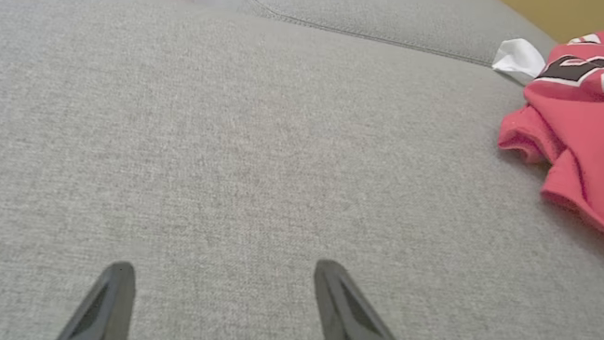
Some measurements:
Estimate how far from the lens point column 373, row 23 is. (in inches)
24.5 inches
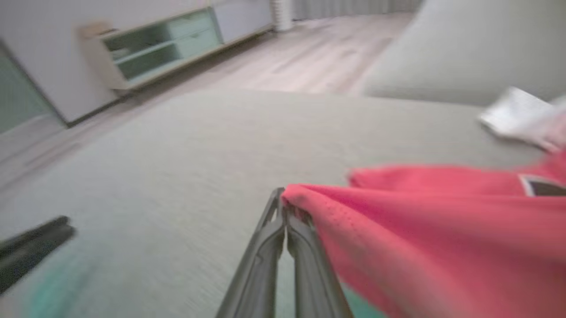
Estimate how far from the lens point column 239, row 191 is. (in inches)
8.6 inches
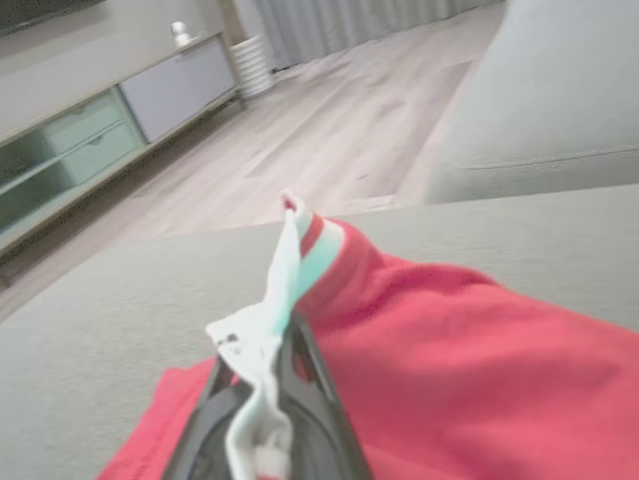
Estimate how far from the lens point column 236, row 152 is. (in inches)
88.8 inches
